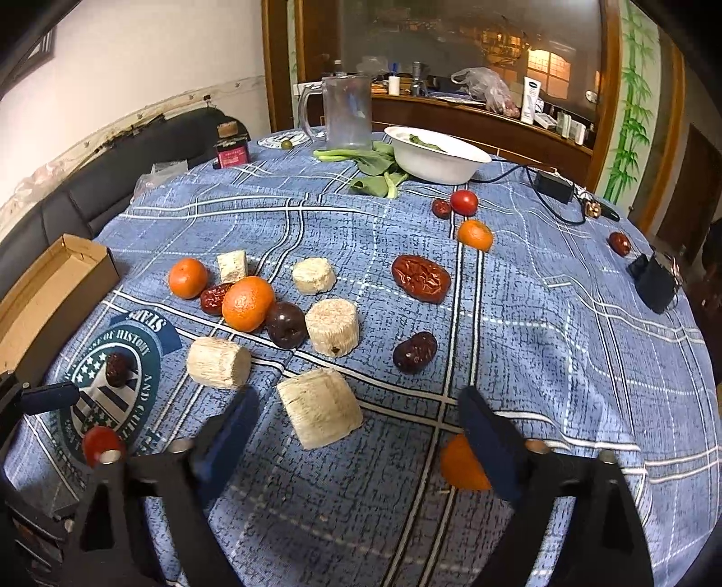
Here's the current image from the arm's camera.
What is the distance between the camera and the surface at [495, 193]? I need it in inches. Looks like 13 in.
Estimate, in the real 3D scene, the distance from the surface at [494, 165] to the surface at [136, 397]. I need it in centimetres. 59 cm
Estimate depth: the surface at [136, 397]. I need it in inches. Estimated at 5 in.
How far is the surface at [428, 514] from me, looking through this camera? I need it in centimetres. The camera is 10 cm from the surface at [428, 514].
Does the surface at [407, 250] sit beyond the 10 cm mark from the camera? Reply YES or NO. YES
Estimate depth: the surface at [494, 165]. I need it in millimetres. Around 417 mm.
